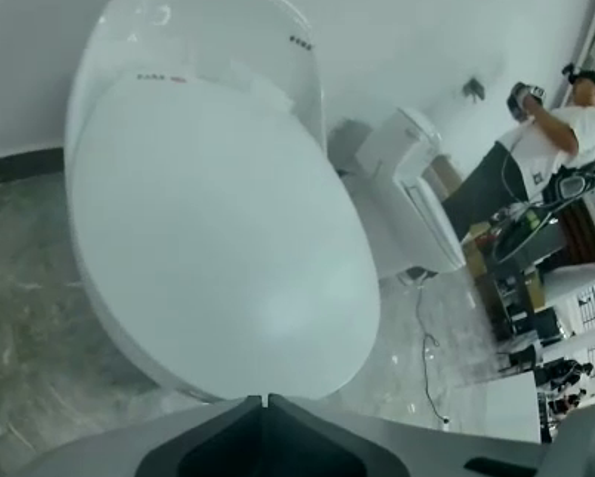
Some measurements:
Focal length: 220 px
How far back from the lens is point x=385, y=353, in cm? Roughly 95.9 cm.
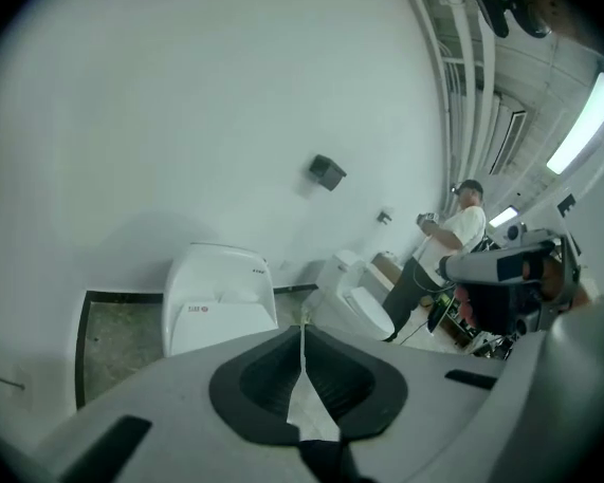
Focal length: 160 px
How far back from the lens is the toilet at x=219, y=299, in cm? Roughly 54.8 cm.
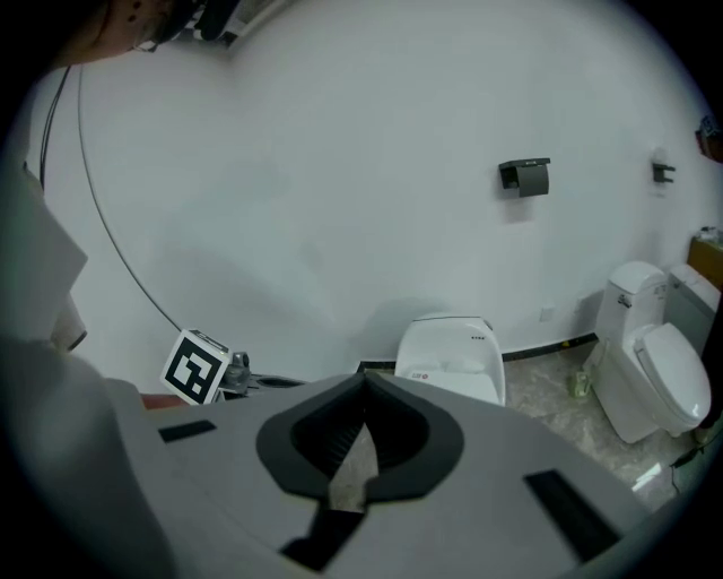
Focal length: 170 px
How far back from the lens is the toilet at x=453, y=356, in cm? Roughly 59.5 cm.
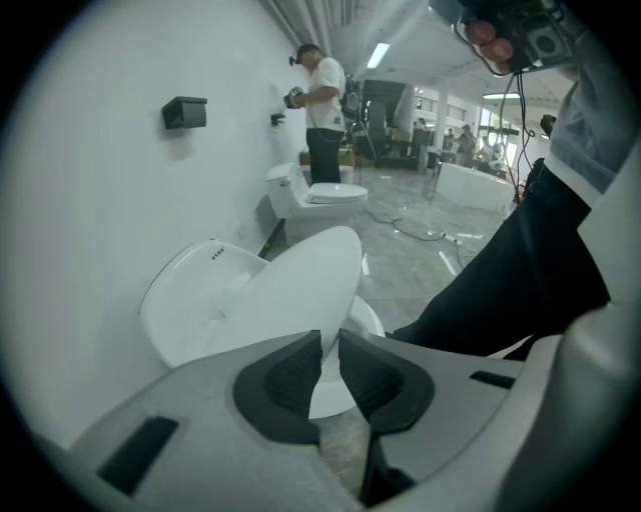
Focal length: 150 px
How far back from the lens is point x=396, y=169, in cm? Roughly 385.1 cm.
